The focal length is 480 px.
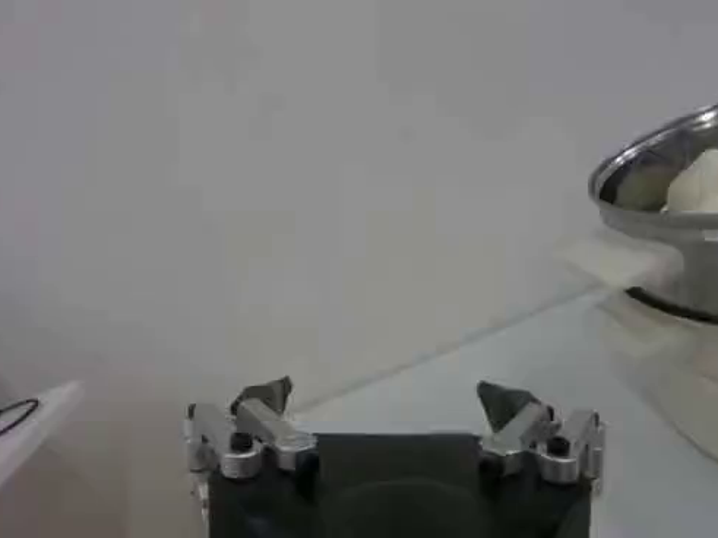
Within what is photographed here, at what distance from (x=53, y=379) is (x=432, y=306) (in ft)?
1.831

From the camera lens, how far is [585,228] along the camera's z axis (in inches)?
25.40

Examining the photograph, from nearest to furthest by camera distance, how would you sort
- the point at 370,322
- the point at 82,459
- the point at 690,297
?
the point at 690,297 < the point at 370,322 < the point at 82,459

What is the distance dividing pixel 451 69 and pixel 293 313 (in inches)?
14.83

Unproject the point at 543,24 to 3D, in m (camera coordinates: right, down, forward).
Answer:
(0.215, -0.286, 0.559)

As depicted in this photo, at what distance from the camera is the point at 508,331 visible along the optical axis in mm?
673

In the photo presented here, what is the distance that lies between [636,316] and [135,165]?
1.860ft

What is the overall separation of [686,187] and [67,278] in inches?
28.33

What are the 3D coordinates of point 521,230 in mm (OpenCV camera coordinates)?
(217, -52, 643)

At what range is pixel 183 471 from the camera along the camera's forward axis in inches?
30.13

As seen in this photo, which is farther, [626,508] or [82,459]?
[82,459]

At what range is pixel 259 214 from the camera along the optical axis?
2.057 ft

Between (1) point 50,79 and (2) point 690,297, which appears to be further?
(1) point 50,79

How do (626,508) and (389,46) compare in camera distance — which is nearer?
(626,508)

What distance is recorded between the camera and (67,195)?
24.03 inches

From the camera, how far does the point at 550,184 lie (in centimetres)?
62.3

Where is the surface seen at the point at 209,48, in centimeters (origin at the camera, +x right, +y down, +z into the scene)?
(-17.3, -25.5, 55.8)

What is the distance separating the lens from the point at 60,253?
25.04 inches

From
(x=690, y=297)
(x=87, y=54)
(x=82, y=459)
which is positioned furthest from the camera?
(x=82, y=459)

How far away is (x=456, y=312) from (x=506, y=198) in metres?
0.172

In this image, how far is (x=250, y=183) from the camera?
613 mm

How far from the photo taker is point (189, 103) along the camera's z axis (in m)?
0.578

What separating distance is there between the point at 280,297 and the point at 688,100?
578mm
